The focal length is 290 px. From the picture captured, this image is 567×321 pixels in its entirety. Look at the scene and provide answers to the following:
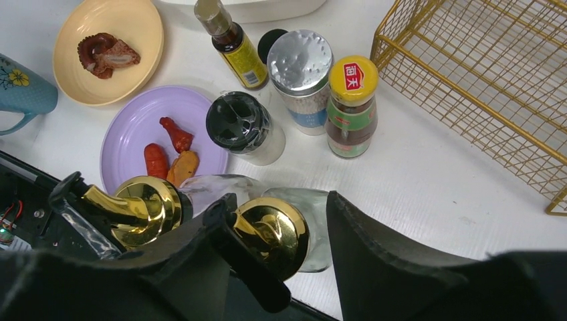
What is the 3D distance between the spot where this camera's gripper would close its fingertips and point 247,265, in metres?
0.059

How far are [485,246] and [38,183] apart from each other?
65.0 centimetres

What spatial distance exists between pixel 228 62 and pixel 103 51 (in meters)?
0.250

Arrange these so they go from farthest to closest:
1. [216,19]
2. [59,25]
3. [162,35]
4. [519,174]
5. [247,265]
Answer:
1. [59,25]
2. [162,35]
3. [519,174]
4. [216,19]
5. [247,265]

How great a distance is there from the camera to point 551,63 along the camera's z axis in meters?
0.338

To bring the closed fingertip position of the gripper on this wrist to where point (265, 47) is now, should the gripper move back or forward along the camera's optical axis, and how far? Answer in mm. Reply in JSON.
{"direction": "forward", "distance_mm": 153}

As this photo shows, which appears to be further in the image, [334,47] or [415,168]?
[334,47]

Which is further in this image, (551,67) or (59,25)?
(59,25)

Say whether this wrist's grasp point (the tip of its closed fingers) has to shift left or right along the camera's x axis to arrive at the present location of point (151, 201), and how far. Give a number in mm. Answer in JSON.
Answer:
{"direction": "left", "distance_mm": 57}

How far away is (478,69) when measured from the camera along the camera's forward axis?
35.3 centimetres

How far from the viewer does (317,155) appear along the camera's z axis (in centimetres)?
38.1

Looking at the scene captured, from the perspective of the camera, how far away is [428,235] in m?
0.339

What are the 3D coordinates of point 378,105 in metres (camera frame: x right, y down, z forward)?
(0.123, -0.075, 0.376)

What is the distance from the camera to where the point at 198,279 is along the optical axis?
0.251ft

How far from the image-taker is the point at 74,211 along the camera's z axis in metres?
0.096

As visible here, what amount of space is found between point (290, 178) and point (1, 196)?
0.461 m

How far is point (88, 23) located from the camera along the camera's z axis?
1.583 ft

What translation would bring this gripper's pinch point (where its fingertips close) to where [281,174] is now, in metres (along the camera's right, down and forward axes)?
(-0.001, -0.002, 0.237)

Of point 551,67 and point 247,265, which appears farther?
point 551,67

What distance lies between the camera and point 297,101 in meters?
0.264

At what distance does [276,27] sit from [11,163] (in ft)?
1.651

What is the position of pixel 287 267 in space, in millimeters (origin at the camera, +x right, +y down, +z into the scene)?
(2, 40, 111)

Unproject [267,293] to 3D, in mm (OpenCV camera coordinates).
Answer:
(-5, 42, 94)

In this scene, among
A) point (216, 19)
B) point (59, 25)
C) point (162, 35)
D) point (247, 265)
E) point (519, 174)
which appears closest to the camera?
point (247, 265)

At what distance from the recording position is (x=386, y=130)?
36.8 centimetres

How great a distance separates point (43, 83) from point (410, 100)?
56.0 cm

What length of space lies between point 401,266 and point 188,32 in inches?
19.26
